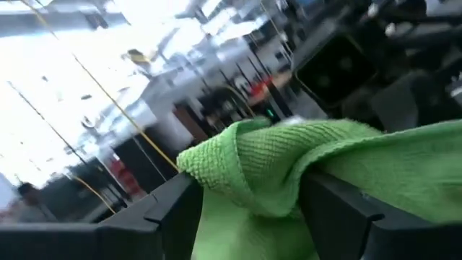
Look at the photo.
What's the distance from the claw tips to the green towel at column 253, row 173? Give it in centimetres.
My estimate: 2.2 centimetres.
